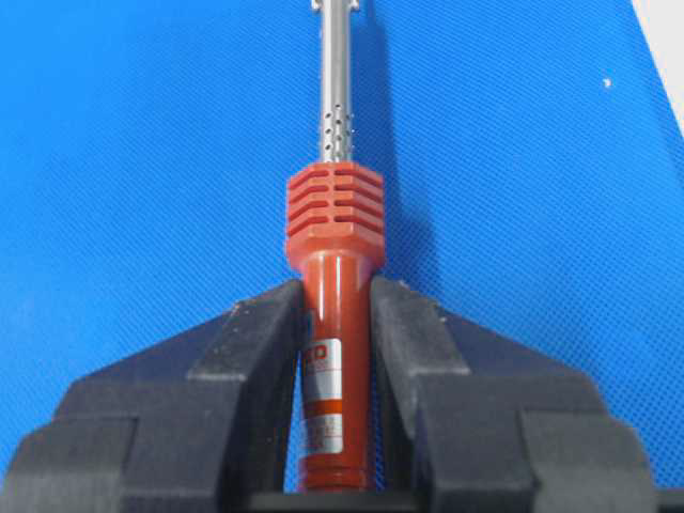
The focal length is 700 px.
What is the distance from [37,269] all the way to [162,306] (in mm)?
42

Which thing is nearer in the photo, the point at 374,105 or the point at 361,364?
the point at 361,364

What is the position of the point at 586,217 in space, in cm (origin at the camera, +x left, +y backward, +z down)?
(-6.0, -16.6, -1.2)

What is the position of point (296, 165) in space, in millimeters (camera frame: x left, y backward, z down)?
(11, -191, -28)

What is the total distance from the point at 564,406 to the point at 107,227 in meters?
0.15

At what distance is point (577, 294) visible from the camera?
0.521ft

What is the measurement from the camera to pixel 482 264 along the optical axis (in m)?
0.17

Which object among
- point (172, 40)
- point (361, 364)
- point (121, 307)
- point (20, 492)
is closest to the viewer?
point (20, 492)

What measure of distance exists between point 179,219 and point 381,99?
0.215ft

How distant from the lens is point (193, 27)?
0.23 m

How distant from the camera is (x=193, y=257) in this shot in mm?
186

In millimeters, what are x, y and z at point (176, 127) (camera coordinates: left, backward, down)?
(48, -208, -42)

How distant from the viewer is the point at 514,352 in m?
0.10

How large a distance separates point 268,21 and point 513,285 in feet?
0.39

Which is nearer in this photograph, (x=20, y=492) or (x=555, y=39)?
(x=20, y=492)

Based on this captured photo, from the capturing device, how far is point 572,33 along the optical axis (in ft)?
0.63

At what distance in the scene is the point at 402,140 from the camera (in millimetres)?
188

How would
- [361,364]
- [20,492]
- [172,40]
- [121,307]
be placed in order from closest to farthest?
[20,492]
[361,364]
[121,307]
[172,40]

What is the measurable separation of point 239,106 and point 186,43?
0.04 meters

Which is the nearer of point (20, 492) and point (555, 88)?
point (20, 492)

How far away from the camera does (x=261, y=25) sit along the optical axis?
221 mm

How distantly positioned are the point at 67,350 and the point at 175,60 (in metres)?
0.10

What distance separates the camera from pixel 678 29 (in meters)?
0.19
